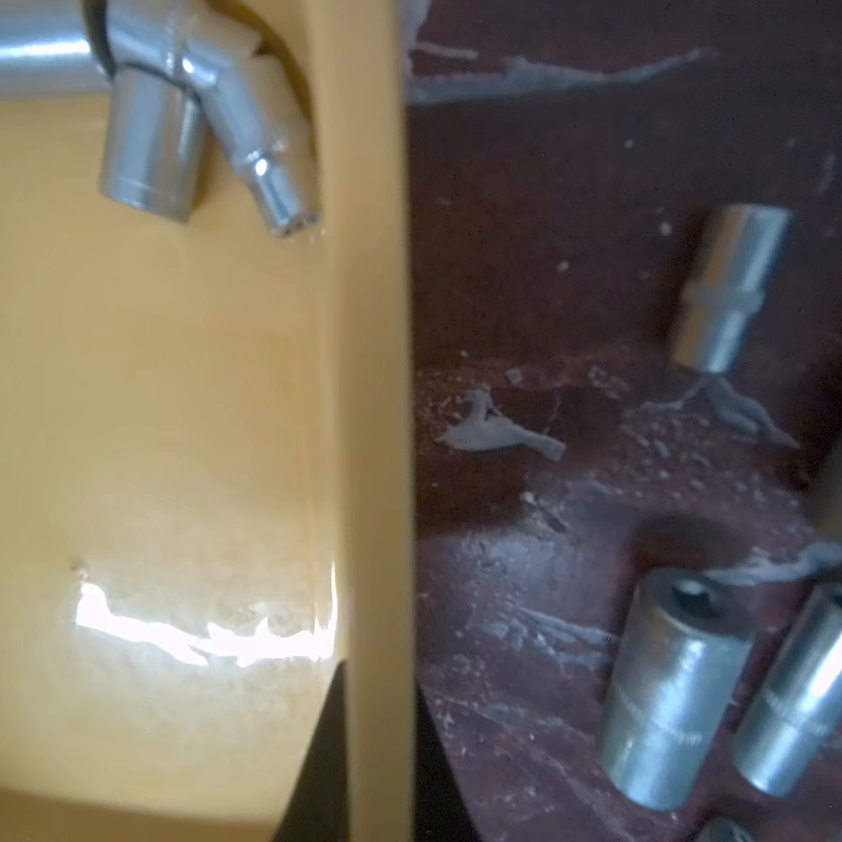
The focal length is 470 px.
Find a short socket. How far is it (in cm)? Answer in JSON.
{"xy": [688, 626], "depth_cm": 8.9}
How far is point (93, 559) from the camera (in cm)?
12.0
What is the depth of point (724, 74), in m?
0.073
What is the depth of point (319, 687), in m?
0.125
